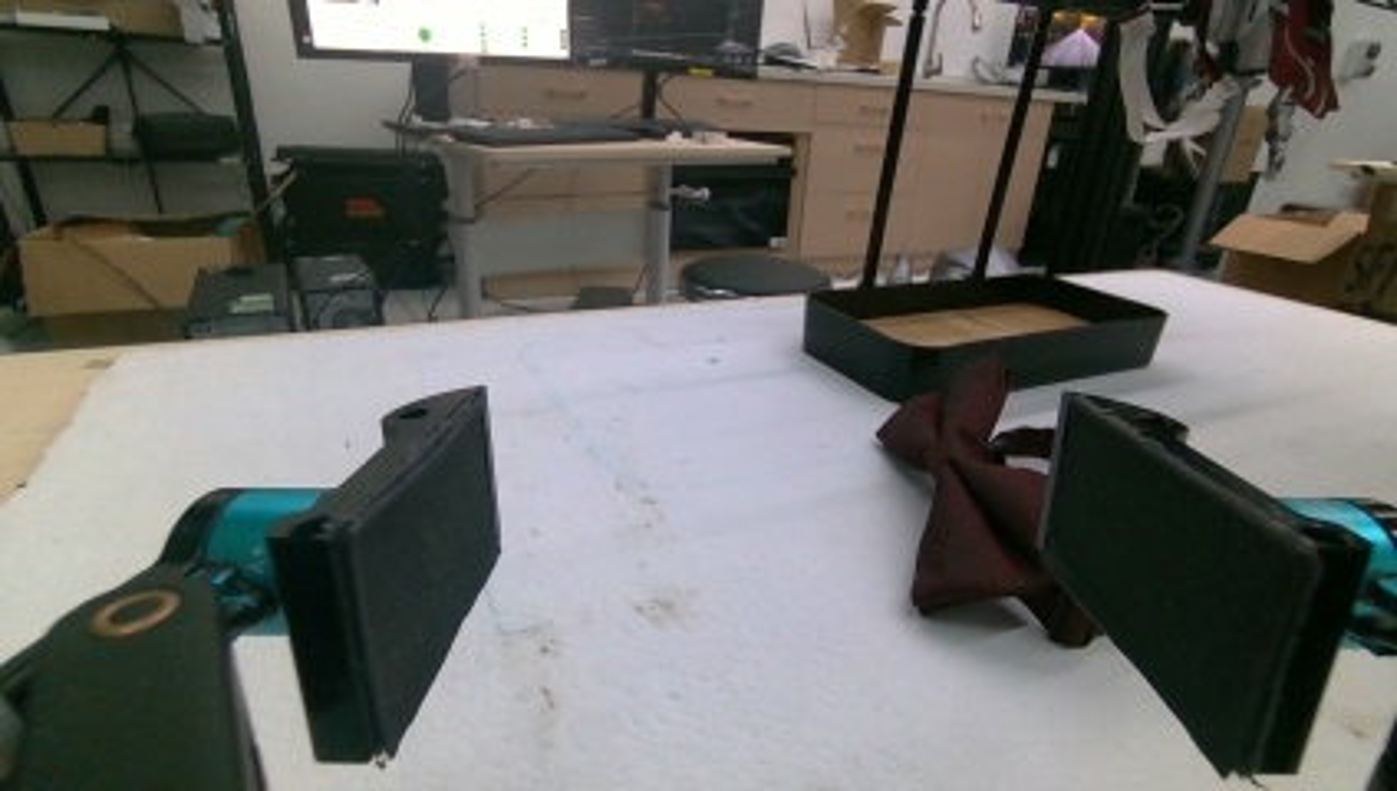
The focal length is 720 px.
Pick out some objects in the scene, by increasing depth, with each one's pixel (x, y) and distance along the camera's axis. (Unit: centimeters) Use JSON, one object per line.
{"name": "white desk", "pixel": [703, 575], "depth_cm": 21.4}
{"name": "black storage box", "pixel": [901, 344], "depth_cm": 32.8}
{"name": "black storage box", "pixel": [252, 298], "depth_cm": 135.9}
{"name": "black keyboard", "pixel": [492, 136], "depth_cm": 139.3}
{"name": "black stool", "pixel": [716, 275], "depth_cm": 143.6}
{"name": "black storage box", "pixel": [334, 291], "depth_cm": 152.4}
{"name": "cardboard box", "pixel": [1329, 258], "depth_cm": 180.1}
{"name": "white desk", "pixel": [482, 245], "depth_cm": 181.7}
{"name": "cardboard box", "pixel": [77, 265], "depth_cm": 194.2}
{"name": "cardboard box", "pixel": [44, 136], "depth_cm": 218.6}
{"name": "wooden drawer cabinet", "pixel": [505, 90], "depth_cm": 233.6}
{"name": "black storage box", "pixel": [387, 209], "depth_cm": 244.3}
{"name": "wooden drawer cabinet", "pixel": [726, 103], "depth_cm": 261.7}
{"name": "wooden drawer cabinet", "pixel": [848, 156], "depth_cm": 290.1}

